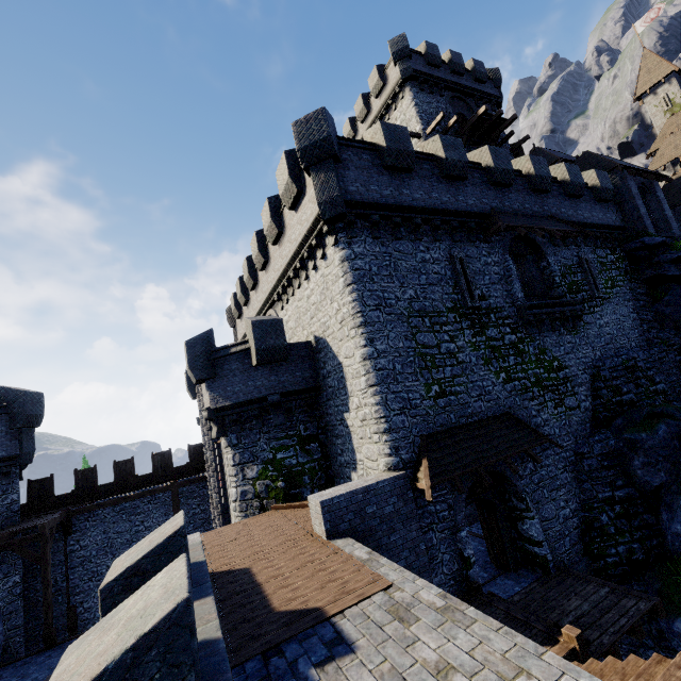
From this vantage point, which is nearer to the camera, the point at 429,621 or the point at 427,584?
the point at 429,621

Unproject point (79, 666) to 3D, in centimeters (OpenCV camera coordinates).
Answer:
(-229, 286, 299)

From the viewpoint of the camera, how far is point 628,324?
18734mm

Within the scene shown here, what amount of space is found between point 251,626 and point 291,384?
914 cm

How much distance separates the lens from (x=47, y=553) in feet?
49.5

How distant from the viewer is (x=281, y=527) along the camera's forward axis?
36.0 feet

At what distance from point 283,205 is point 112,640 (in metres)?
15.4

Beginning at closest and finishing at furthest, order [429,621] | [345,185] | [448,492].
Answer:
1. [429,621]
2. [448,492]
3. [345,185]

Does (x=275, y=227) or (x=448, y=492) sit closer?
(x=448, y=492)

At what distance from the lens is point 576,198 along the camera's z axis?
1912 centimetres

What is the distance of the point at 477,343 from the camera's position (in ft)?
44.4

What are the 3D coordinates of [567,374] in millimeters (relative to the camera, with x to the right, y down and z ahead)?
(10274, 1516, 15398)

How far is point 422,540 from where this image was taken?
1027cm

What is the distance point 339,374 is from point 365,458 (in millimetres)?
3207

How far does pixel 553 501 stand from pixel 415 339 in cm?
829

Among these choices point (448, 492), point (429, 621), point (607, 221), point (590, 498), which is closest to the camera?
point (429, 621)

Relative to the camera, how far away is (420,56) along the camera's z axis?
85.8 feet

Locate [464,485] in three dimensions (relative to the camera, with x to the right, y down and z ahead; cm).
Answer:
(414, 485, 1138)

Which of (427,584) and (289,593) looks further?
(289,593)

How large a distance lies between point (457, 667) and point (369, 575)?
2.79m

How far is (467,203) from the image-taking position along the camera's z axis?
14922mm

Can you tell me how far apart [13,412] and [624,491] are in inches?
1097

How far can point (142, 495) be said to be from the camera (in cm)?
1978
